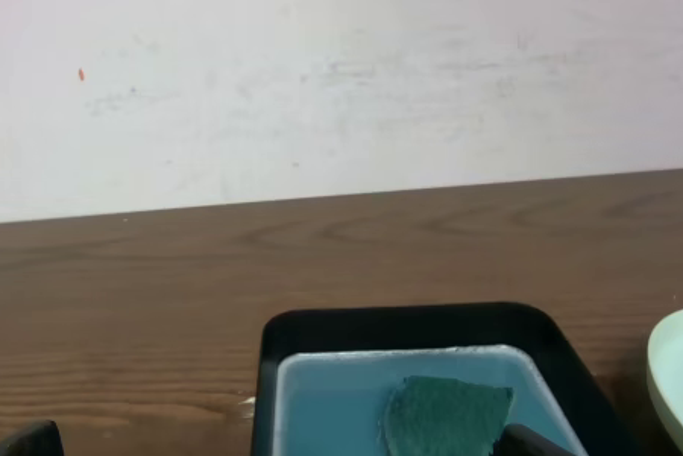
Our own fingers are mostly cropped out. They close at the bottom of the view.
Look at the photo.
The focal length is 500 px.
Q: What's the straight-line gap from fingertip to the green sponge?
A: Approx. 20.7 cm.
